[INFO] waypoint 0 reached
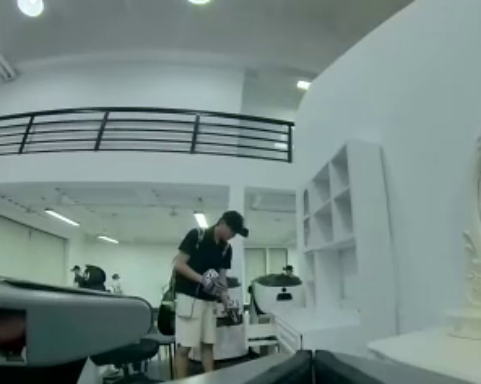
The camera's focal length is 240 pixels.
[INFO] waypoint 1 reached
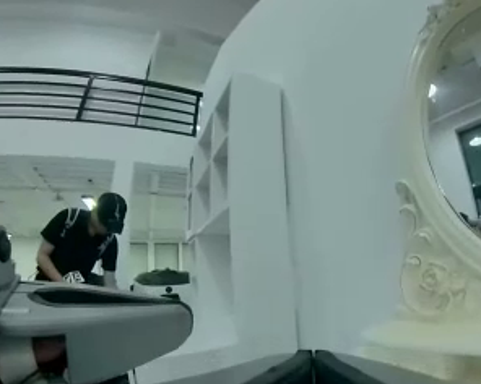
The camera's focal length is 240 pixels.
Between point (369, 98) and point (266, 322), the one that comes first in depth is point (369, 98).
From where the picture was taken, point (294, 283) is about 34.8 inches away.
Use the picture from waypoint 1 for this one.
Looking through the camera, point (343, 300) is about 24.8 inches away.
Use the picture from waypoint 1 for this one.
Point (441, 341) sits 10.2 inches from the camera.
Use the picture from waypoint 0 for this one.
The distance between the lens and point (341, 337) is 41.3 inches.
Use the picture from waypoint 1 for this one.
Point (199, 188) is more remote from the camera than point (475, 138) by 50.2 inches.
